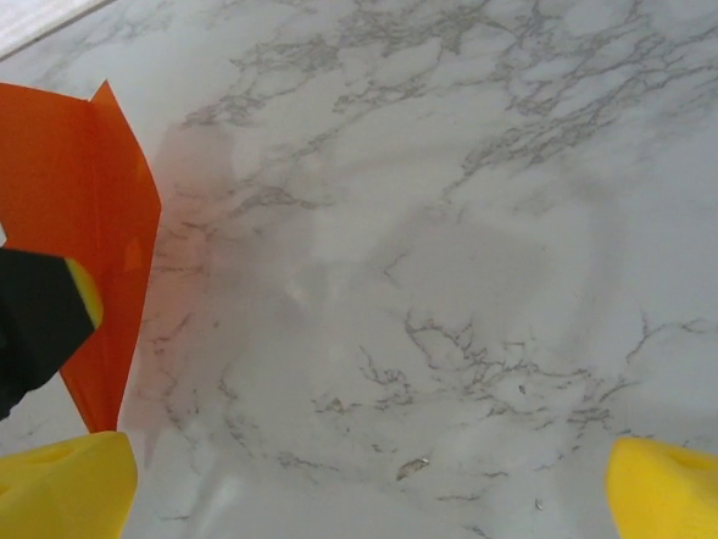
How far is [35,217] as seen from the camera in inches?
8.33

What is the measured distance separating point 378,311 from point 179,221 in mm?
148

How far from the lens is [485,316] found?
0.657 ft

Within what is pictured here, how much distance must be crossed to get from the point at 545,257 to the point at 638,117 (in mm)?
73

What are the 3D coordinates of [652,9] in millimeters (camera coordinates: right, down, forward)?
(134, -118, 215)

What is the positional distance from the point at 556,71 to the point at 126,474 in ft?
0.765

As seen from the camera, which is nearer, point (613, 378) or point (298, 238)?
point (613, 378)

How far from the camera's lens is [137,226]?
0.257 meters

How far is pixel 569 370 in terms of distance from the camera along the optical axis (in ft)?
0.592

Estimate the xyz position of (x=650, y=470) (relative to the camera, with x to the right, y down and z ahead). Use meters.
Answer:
(0.049, 0.034, 0.079)

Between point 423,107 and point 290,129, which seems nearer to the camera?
point 423,107

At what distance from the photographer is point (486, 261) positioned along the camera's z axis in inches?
8.19

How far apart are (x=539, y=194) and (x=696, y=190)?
0.191ft

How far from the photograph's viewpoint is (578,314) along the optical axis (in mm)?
186

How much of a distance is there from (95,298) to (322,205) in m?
0.115

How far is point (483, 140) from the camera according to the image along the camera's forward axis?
22.8 centimetres

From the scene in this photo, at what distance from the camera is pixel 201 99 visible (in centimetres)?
32.5

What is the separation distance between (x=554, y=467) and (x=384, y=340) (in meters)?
0.084

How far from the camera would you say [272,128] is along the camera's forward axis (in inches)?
11.35

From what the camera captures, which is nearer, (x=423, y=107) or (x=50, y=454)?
(x=50, y=454)

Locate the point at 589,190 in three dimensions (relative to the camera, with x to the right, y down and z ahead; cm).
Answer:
(9.7, -3.3, 20.0)

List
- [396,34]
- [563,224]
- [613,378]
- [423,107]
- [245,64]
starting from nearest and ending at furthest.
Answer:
[613,378] < [563,224] < [423,107] < [396,34] < [245,64]

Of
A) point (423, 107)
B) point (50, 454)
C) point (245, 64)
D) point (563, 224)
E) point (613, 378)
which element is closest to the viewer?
point (50, 454)
